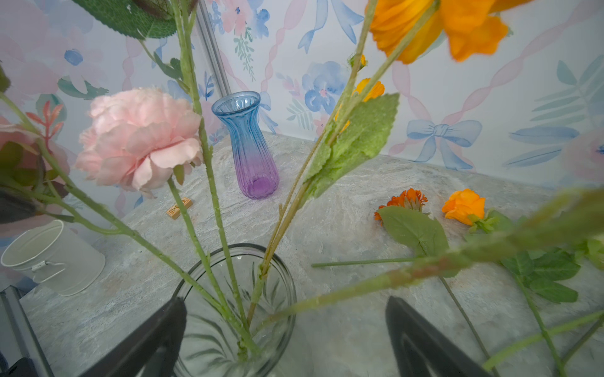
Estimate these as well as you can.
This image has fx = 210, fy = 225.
To slide the green stem @ <521, 344> away from the centre of the photo, which side of it should I push, right or left?
A) left
B) right

A

Wedging a spacer between the green stem @ <521, 344> and the blue-to-purple vase @ <244, 121>, should it be placed just left or right of the green stem @ <521, 344> in the image?
A) right
B) left

B

Which of the blue-to-purple vase @ <244, 121> or the green stem @ <521, 344> sits with a smaller gap to the image's upper border?
A) the green stem
B) the blue-to-purple vase

B

